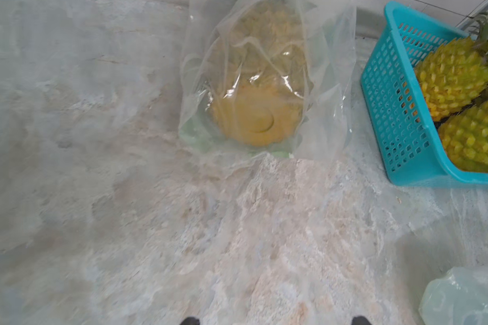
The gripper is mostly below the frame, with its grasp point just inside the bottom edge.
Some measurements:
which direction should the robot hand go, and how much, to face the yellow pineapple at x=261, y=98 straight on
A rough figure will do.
left: 1 centimetre, up: 4 centimetres
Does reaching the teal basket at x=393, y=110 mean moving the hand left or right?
right
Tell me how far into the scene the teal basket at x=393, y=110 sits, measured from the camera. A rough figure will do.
about 37 centimetres
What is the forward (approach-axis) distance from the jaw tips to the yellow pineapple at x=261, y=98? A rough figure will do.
about 16 centimetres
